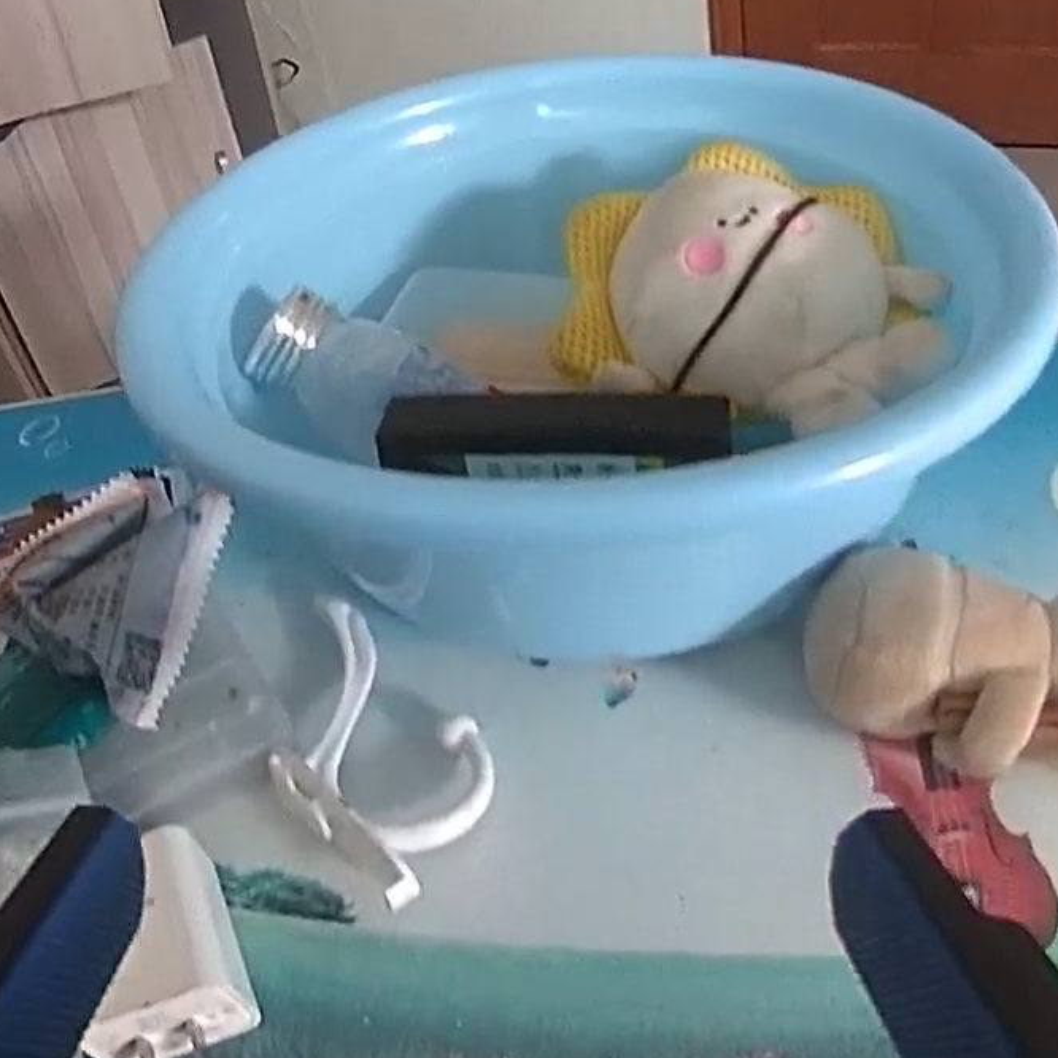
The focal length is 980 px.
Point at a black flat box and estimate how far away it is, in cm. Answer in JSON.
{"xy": [555, 437], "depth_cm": 23.1}
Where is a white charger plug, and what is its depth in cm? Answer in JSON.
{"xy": [181, 969], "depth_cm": 17.8}
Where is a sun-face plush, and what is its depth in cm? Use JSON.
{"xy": [753, 270], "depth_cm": 24.1}
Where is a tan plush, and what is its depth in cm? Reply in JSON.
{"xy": [1039, 668], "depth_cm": 18.3}
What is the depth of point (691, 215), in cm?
25.6
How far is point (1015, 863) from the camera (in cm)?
19.0
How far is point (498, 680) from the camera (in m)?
0.254
